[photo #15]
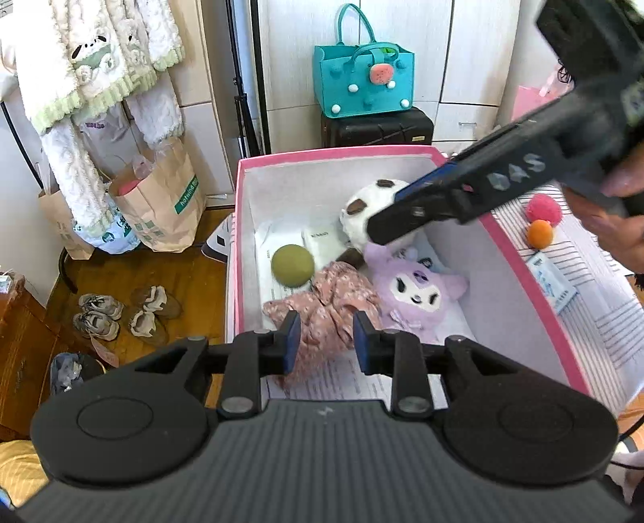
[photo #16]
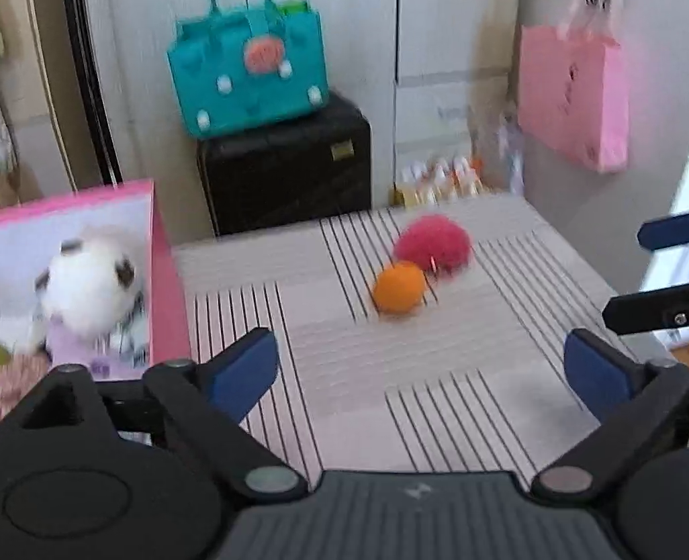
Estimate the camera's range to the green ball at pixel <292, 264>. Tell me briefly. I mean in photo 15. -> Maybe 28.6 centimetres.
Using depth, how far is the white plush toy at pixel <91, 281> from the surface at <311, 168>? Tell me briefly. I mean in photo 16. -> Looks like 72.8 centimetres.
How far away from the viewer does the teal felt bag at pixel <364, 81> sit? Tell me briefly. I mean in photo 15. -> Roughly 77.3 centimetres.
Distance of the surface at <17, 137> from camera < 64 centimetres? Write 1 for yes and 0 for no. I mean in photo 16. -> 0
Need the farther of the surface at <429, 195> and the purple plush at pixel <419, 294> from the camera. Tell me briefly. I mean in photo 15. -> The purple plush at pixel <419, 294>, it's more distant.
